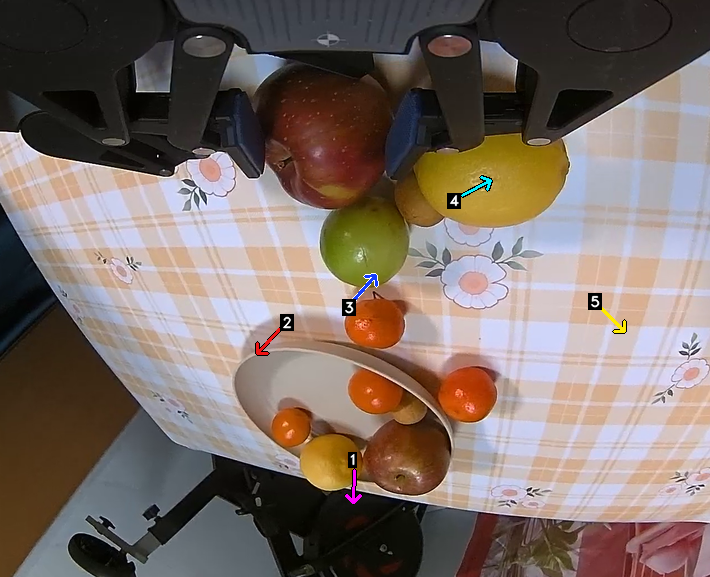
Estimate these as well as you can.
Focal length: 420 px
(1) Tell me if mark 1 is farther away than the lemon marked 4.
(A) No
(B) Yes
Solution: B
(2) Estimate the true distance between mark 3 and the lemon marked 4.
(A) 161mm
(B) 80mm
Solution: B
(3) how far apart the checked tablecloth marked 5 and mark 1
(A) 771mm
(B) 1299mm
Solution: B
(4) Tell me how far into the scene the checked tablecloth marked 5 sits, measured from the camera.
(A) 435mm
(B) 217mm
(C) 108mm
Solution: B
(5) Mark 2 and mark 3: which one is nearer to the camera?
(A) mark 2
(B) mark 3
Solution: B
